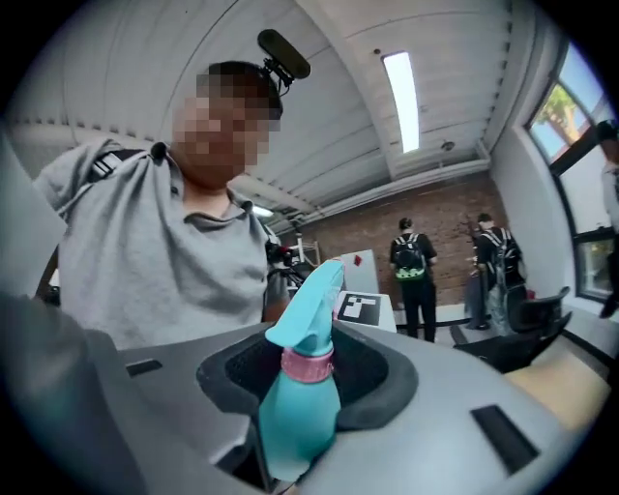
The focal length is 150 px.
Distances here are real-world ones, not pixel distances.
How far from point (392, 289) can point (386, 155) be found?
2222 mm

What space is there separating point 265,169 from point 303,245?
5.241ft

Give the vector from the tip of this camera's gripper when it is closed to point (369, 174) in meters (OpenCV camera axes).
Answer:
(1.117, -1.462, 2.257)

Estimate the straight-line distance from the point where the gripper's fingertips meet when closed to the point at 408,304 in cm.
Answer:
204.7

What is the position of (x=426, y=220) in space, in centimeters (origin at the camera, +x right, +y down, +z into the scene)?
(205.3, -54.5, 213.4)

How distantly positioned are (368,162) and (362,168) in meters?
0.163

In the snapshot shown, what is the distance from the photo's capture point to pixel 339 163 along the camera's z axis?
206.4 centimetres

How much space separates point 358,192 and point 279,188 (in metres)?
1.707

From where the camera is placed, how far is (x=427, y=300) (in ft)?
4.657

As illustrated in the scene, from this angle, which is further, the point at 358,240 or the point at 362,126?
the point at 358,240

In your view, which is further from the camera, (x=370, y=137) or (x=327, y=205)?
(x=327, y=205)

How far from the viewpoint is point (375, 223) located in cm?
266.8

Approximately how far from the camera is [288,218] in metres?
3.353

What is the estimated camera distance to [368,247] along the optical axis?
108.13 inches

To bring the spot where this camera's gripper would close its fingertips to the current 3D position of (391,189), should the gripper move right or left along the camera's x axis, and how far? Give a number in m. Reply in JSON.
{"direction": "right", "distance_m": 1.408}

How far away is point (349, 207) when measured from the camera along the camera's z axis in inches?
108.98

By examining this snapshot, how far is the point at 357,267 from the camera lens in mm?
2242

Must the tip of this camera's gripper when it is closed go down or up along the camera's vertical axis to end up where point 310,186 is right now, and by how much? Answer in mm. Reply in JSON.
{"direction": "up", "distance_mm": 1282}

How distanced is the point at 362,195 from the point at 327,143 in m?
1.100

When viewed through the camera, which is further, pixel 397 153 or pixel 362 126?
pixel 397 153

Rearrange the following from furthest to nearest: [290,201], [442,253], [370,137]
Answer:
[290,201] → [442,253] → [370,137]

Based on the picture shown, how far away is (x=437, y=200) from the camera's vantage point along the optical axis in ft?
6.564

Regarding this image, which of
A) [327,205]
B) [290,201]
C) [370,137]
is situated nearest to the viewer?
[370,137]

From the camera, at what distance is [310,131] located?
1439 mm

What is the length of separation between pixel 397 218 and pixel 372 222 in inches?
18.37

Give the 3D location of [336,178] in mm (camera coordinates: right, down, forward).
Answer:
(492, -1329, 2451)

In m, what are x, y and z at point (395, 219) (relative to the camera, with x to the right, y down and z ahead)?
(1.603, -0.595, 2.456)
